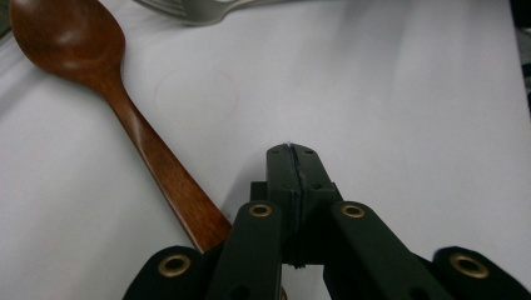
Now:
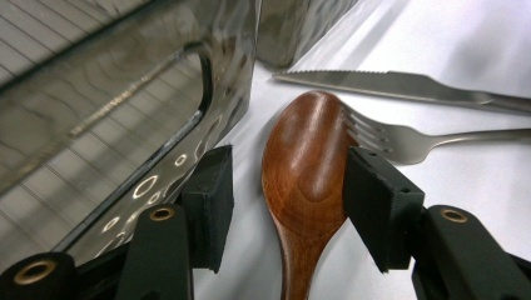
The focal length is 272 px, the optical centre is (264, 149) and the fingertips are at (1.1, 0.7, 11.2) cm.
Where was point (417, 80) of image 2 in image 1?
out of view
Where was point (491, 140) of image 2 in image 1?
[284, 0]
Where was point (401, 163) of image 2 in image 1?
[199, 23]
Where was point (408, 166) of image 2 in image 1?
[209, 27]
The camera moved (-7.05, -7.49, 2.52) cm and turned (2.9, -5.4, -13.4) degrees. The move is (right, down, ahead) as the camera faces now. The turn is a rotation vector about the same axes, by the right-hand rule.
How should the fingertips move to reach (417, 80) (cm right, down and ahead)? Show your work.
In image 1: out of view, so can't triangulate
Estimated depth: about 15.8 cm
Right of the camera = (x - centre x) * depth / focal length = (417 - 264) * 15.8 / 272 = 8.9 cm
Down from the camera = (y - centre y) * depth / focal length = (80 - 149) * 15.8 / 272 = -4.0 cm
Offset = (right, down, depth) - fingertips = (8.9, -4.0, 15.8) - (1.1, 0.7, 11.2) = (7.8, -4.7, 4.6) cm
Would closing now pinch that exact spot? no
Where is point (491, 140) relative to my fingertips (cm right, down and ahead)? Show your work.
In image 1: (284, 0)
Lens distortion: small
Corrected for the turn = (284, 0) rotated by (-2.9, 5.4, 13.4) degrees = (341, 26)
Shift in x = 341 - 491 = -150 px
Pixels from centre = 341 - 264 = 77 px
Depth = (focal length * move right - pixels from centre * move ahead) / shift = (272 * (-7.05) - 77 * 2.52) / (-150) = (-1917.6 - 194.04) / (-150) = -2111.64 / (-150) = 14.1 cm
Right of the camera = (x - centre x) * depth / focal length = (491 - 264) * 14.1 / 272 = 11.8 cm
Down from the camera = (y - centre y) * depth / focal length = (140 - 149) * 14.1 / 272 = -0.5 cm
Offset = (right, down, depth) - fingertips = (11.8, -0.5, 14.1) - (1.1, 0.7, 11.2) = (10.7, -1.2, 2.9) cm
Would closing now pinch that exact spot? no
